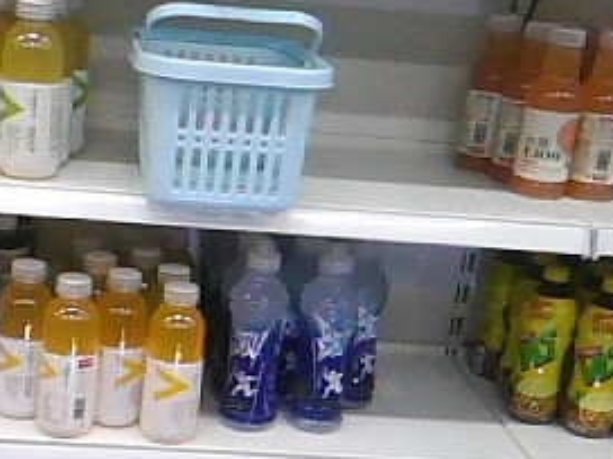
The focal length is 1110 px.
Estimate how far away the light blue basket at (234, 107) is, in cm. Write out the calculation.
Real size ≈ 16.0 cm
Endpoints: (141, 100), (312, 114)
Size in the image = √((312 - 141)² + (114 - 100)²) = 172 px
Distance = focal length · real size / size in the image = 1110 · 16.0 / 172 = 103.3 cm
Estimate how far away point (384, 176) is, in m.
1.27
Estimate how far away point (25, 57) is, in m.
1.07
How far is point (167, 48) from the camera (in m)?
1.04
